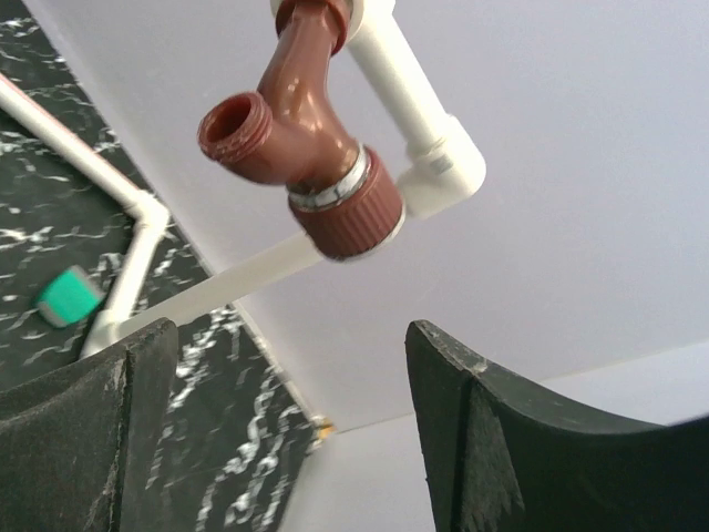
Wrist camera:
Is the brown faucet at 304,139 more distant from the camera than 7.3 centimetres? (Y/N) Y.
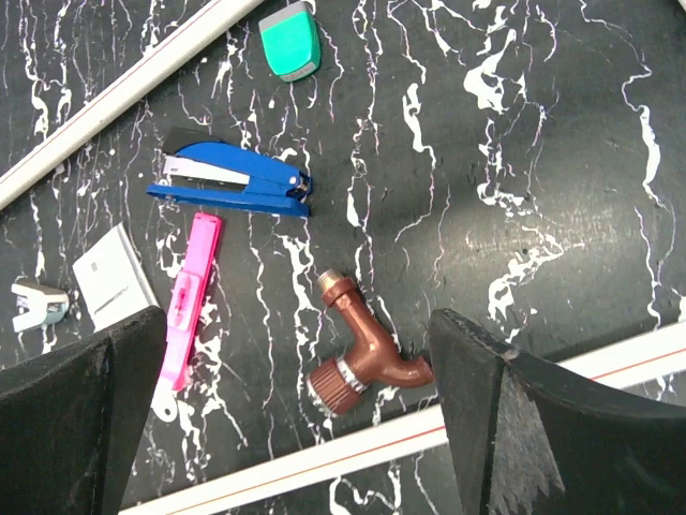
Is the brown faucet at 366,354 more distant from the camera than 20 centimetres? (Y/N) Y.
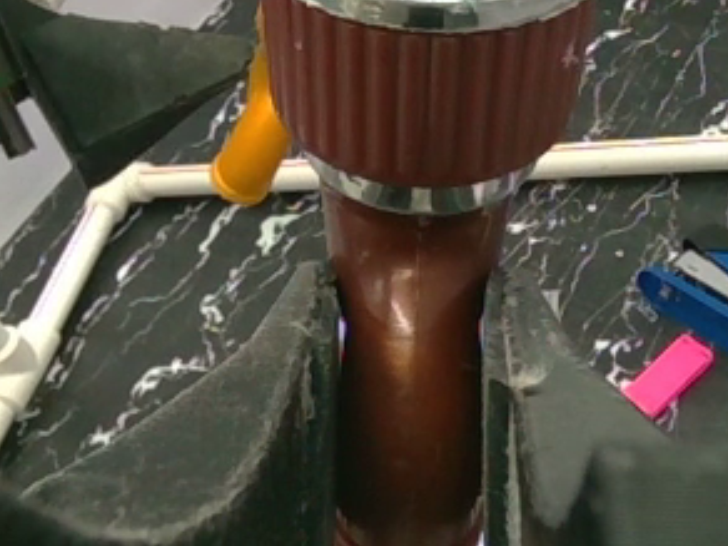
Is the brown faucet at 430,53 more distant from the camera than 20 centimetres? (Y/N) N.
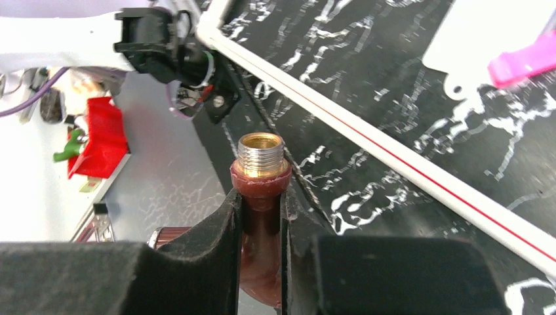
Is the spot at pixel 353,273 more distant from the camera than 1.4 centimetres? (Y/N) Y.
